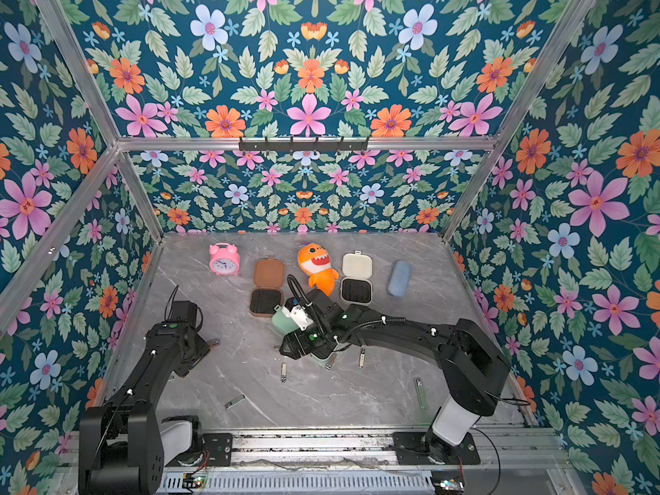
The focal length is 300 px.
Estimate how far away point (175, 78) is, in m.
0.812
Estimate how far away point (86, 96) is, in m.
0.824
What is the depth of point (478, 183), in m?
1.050
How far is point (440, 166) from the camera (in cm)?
103.1
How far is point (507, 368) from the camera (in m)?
0.491
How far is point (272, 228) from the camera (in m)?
1.245
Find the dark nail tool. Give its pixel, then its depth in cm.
(237, 399), 83.3 cm
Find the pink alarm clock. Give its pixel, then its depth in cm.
(225, 258), 104.4 cm
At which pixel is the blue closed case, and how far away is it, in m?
(401, 270), 1.092 m
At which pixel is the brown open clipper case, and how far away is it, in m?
(266, 295), 1.034 m
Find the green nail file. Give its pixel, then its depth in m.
(421, 397), 0.829 m
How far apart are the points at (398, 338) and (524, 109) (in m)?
0.794
